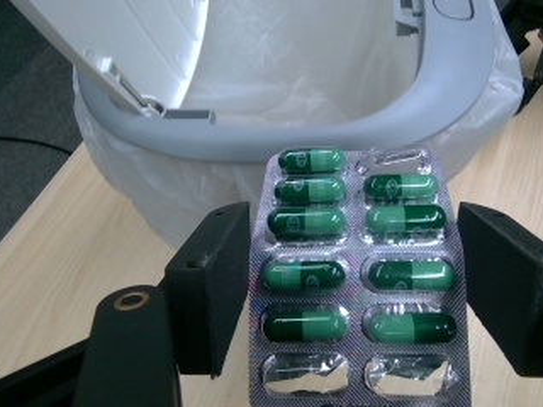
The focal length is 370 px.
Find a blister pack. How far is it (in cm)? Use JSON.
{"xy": [358, 329], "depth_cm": 8.2}
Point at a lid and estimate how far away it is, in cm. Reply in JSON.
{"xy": [129, 41], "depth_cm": 16.0}
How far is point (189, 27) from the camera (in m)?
0.22
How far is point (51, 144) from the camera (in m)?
1.27
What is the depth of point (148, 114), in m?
0.16
